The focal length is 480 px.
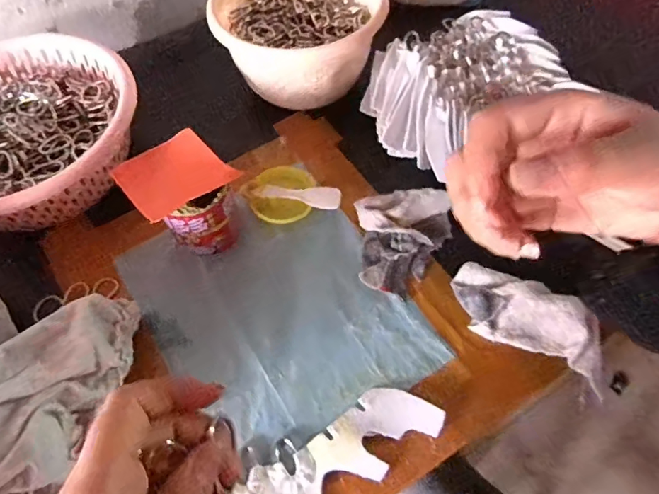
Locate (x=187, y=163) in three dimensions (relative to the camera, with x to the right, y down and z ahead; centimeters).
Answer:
(-12.2, -7.2, 41.5)

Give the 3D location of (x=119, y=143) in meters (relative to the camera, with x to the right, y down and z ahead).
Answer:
(-0.196, -0.097, 0.450)

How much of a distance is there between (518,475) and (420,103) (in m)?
0.867

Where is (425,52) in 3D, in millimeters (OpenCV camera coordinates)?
(103, -209, 519)

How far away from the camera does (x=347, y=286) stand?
1.399ft

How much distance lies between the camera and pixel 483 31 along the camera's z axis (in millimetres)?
541

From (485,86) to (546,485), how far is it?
864 millimetres

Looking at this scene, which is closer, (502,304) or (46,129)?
(502,304)

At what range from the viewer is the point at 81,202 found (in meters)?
0.450

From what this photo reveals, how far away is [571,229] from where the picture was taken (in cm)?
25.8

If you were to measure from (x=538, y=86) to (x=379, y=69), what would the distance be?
0.167 m

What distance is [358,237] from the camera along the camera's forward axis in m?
0.452

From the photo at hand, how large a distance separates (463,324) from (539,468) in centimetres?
78.0

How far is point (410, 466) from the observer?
1.153 feet

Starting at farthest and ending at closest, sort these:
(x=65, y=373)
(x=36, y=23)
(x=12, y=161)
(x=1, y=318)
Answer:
(x=36, y=23) > (x=12, y=161) > (x=1, y=318) > (x=65, y=373)

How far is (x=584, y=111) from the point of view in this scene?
206mm

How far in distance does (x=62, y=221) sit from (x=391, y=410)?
0.345 m

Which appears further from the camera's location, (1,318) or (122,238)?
(122,238)

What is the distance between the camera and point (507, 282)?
16.14 inches

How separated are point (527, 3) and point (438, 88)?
617mm

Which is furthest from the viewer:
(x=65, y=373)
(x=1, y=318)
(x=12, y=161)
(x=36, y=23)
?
(x=36, y=23)

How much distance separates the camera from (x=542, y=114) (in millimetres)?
207

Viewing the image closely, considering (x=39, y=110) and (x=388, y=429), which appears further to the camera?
(x=39, y=110)
